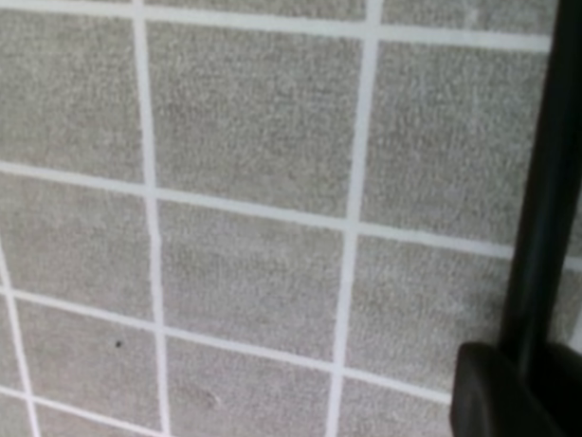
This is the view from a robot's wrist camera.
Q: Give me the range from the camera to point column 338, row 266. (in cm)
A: 13.0 cm, roughly.
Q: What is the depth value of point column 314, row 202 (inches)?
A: Maybe 4.9 in.
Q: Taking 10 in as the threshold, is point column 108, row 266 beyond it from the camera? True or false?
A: False.
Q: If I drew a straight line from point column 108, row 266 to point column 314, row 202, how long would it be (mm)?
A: It's about 60 mm.
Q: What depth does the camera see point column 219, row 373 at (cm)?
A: About 15.3 cm from the camera.
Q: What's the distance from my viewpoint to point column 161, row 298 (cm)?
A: 14.8 cm.
